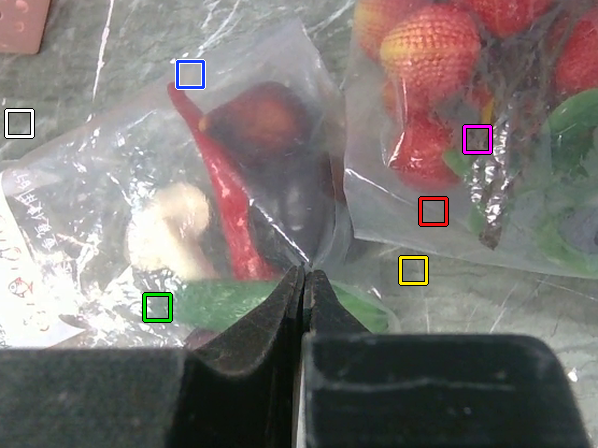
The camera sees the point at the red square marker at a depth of 0.162 meters.
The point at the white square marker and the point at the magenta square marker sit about 0.363 meters from each other.
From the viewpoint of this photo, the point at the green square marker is 0.238 meters away.
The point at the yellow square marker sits 0.224 meters from the camera.
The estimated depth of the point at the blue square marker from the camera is 0.293 meters.
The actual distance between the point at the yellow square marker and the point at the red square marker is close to 0.070 meters.
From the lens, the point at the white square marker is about 0.358 meters away.
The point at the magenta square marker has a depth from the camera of 0.153 meters.
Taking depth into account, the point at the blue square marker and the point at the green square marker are 0.159 meters apart.
